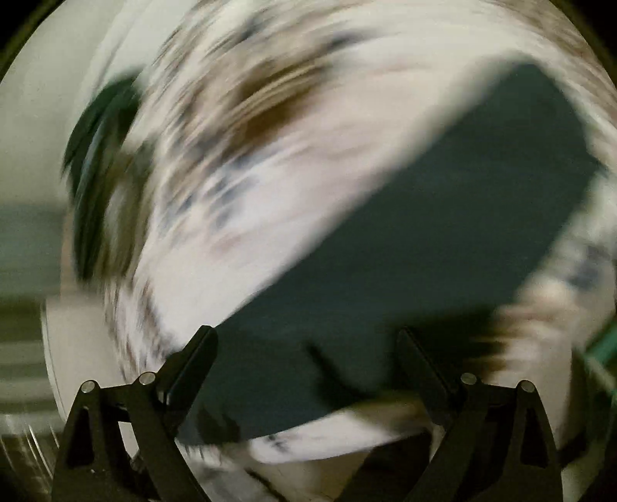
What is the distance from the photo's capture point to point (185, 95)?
0.984 feet

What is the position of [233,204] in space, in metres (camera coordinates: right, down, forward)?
(-0.069, -0.053, 0.223)

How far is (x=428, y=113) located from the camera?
0.122 m

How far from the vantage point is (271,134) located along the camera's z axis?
19.6cm

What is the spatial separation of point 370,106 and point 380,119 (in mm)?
14

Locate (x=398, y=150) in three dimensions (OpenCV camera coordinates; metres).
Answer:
(0.061, -0.071, 0.137)

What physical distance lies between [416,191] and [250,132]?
0.167m

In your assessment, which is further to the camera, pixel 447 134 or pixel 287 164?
pixel 287 164

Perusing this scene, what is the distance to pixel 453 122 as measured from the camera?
11.4 cm

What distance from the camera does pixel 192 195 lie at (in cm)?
26.8

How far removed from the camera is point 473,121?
0.347 feet

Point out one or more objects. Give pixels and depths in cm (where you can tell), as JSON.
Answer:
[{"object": "pants", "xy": [444, 232]}, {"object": "patterned table", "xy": [289, 174], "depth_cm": 18.6}]

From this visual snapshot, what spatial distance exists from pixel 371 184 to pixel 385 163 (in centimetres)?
1.7

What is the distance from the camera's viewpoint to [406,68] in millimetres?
123

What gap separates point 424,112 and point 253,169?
0.499 ft

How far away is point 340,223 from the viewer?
0.163m

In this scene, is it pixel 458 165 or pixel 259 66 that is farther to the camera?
pixel 259 66
